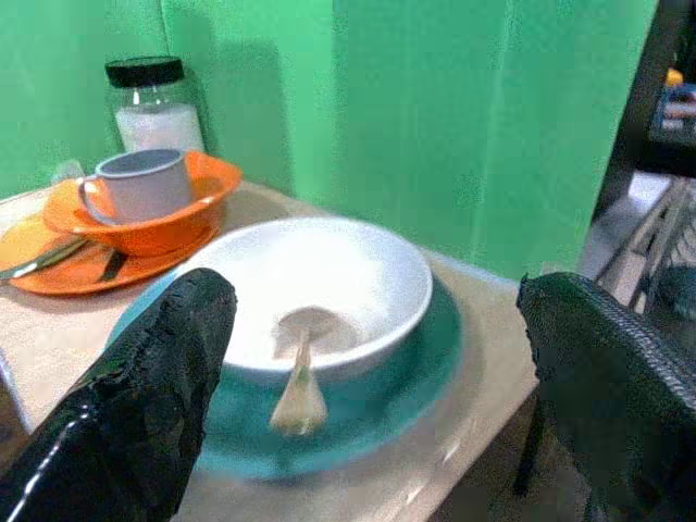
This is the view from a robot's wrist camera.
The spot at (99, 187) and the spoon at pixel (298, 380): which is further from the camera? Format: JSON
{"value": "spot at (99, 187)"}
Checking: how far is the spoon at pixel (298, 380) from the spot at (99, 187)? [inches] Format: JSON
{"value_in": 13.2}
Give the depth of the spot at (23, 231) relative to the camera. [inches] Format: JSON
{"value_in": 17.3}
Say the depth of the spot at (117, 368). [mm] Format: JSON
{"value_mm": 62}
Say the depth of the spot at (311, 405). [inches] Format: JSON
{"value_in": 7.7}
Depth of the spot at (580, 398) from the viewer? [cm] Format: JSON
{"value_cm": 7.7}
